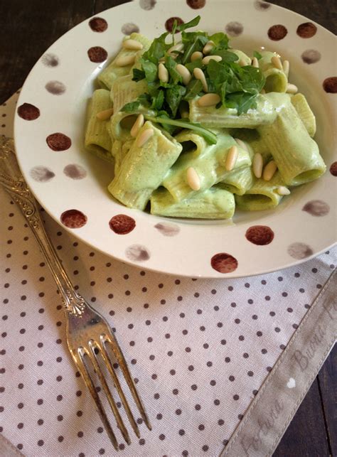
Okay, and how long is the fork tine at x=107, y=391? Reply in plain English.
Somewhere around 59 mm.
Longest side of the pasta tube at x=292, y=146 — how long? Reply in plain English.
That's around 58 mm.
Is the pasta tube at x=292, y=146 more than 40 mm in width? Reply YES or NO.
NO
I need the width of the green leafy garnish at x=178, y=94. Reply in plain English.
Approximately 78 mm.
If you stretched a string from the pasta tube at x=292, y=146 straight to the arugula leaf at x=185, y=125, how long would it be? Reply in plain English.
I get 68 mm.
